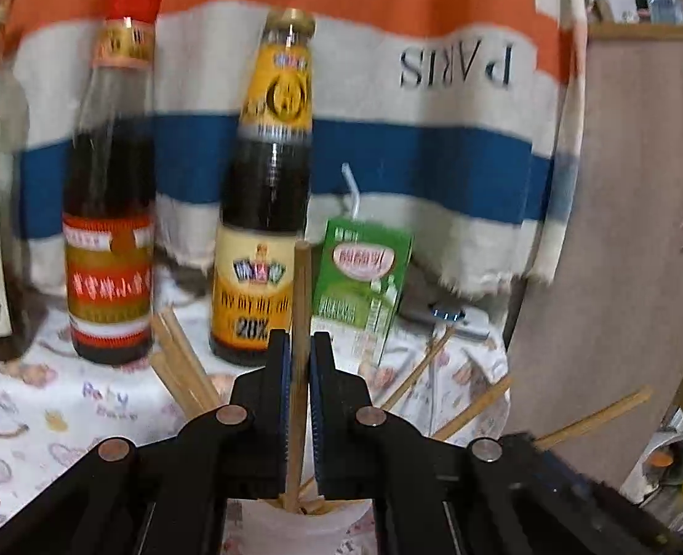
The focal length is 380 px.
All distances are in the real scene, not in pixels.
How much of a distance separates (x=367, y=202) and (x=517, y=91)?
0.509 ft

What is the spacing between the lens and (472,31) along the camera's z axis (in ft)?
0.710

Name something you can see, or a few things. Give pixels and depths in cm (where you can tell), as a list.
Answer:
- white cup (296,528): 19.0 cm
- brown board (640,215)
- wooden chopstick (299,301)

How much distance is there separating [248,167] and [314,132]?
0.245 feet

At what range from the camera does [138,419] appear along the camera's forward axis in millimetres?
208

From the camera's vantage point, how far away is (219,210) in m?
0.238

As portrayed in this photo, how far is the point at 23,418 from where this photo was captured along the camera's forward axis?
164mm

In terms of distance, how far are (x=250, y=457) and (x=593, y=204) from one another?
1.165ft

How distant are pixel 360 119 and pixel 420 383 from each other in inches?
9.43

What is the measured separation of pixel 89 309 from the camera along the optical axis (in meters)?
0.197

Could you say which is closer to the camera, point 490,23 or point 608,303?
point 490,23

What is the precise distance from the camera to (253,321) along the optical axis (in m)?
0.245

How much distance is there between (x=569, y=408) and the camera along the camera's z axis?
31.7 centimetres

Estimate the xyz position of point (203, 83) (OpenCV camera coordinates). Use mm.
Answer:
(-87, -124, 208)

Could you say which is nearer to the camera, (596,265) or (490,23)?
(490,23)

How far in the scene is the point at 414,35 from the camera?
271mm

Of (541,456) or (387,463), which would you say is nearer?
(387,463)

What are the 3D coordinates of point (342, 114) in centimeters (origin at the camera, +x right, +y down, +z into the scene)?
(0.3, -12.4, 27.2)
